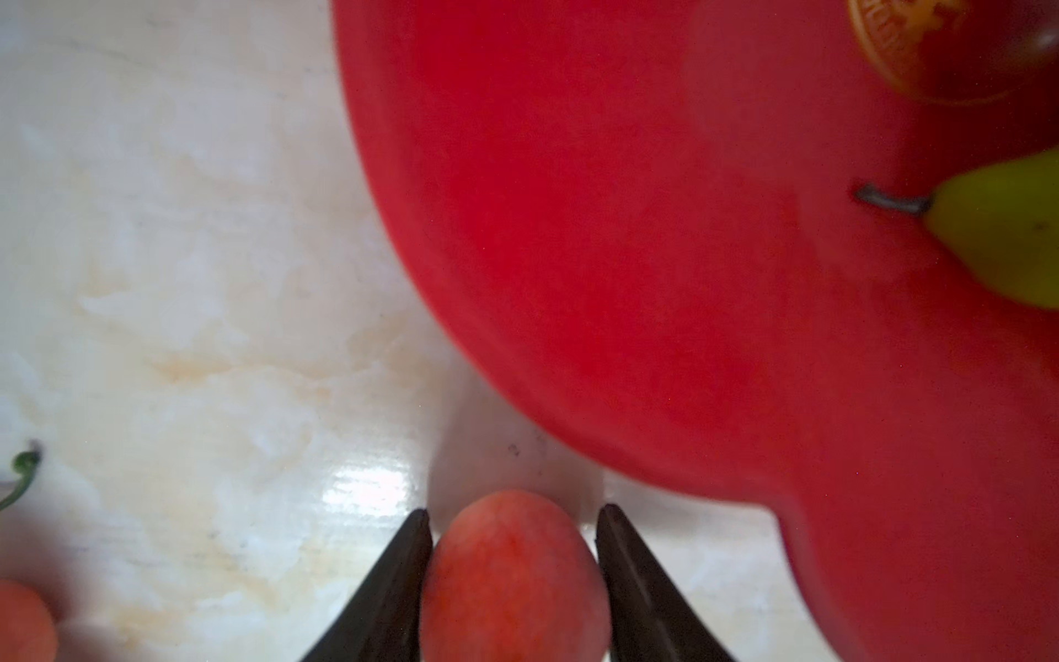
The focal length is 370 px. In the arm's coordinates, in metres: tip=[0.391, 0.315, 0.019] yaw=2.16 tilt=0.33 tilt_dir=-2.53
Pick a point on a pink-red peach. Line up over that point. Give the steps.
Pink-red peach: pixel (513, 578)
Going straight down, the gripper lands at: (511, 526)
Error right in the picture ~ 0.001 m
Error up in the picture ~ 0.005 m, after correcting for the viewing angle (in raw pixels, the point is below the landing spot)
Picture right, in the arm's axes = (cos(yaw), sin(yaw)) = (cos(2.16), sin(2.16)) = (-0.556, 0.831)
Picture up, in the arm's axes = (-sin(yaw), cos(yaw)) = (-0.831, -0.556)
Move = error right * picture right + error up * picture up = 0.001 * (-0.556, 0.831) + 0.005 * (-0.831, -0.556) = (-0.005, -0.002) m
Goal = tip + move = (0.391, 0.315) + (-0.005, -0.002) = (0.386, 0.313) m
Length of the move = sqrt((-0.005)**2 + (-0.002)**2) = 0.005 m
Lined up before moving (within 0.02 m)? 0.005 < 0.02, so yes
